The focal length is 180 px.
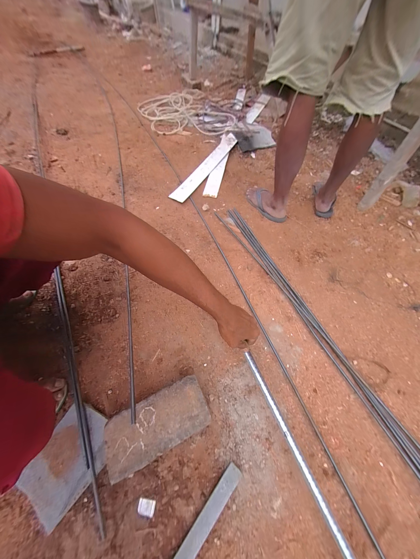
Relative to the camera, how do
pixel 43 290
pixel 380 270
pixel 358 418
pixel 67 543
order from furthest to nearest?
pixel 380 270 → pixel 43 290 → pixel 358 418 → pixel 67 543

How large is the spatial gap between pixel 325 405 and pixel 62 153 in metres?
1.668

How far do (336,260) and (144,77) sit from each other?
246.9 centimetres

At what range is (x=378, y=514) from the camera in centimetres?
36.3

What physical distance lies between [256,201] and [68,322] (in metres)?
0.875

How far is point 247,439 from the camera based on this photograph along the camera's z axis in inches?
16.62

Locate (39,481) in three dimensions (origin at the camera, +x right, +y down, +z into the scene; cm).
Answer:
(-33.9, 40.4, 36.0)

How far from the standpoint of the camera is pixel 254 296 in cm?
60.7

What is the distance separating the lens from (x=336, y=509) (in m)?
0.362

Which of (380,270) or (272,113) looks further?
(272,113)

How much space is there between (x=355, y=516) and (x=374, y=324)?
0.462 metres

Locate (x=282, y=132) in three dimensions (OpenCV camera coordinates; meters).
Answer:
(0.239, -0.487, 0.597)

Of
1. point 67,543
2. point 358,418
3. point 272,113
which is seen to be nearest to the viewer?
point 67,543

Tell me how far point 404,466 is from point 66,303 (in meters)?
0.960

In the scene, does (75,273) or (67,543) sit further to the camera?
(75,273)

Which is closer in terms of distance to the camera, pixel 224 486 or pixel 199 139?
pixel 224 486

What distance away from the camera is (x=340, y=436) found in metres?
0.429

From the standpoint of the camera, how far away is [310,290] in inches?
25.18

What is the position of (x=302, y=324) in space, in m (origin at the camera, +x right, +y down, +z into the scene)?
(0.293, 0.143, 0.573)

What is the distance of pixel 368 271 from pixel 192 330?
2.323 ft

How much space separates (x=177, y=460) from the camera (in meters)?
0.401

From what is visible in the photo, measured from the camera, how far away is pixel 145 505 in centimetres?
36.7

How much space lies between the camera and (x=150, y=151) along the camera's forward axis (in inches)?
42.71
